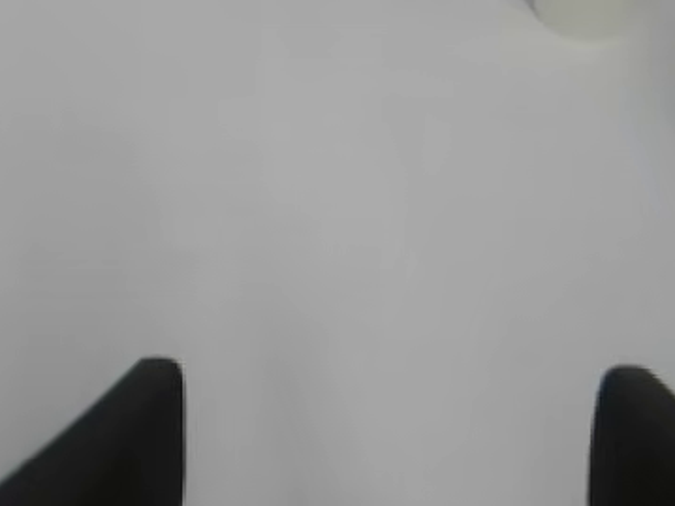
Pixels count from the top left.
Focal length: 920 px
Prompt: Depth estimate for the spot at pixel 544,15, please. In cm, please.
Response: Around 47.6 cm.

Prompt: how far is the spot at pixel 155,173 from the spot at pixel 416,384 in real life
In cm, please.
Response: Around 15.3 cm.

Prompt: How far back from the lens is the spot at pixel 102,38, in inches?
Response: Around 18.4 in.

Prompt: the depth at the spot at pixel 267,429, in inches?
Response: Around 14.1 in.

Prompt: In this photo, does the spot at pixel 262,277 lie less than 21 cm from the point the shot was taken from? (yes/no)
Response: No.

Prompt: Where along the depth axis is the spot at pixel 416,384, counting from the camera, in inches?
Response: Around 14.5 in.

